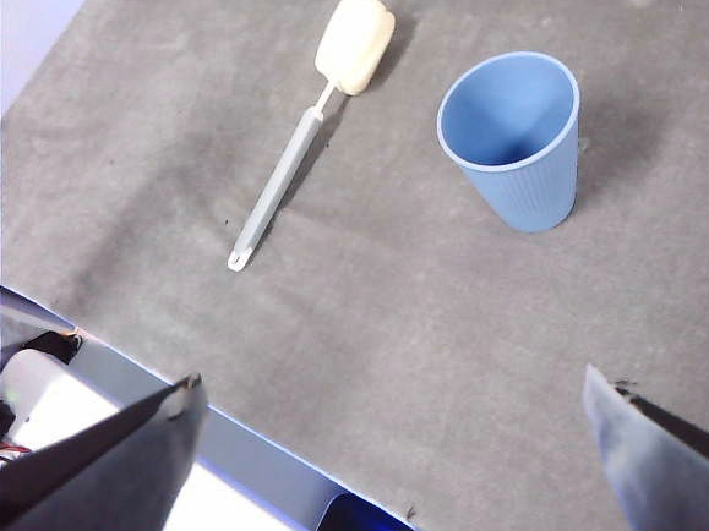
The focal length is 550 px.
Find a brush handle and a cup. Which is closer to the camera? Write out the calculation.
Brush handle: at (257, 223), depth ≈ 50.0 cm
Cup: at (507, 116), depth ≈ 36.8 cm
Depths: 36.8 < 50.0
Answer: cup
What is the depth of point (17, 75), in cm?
75.5
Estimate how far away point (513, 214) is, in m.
0.370
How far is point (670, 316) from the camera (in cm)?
34.9
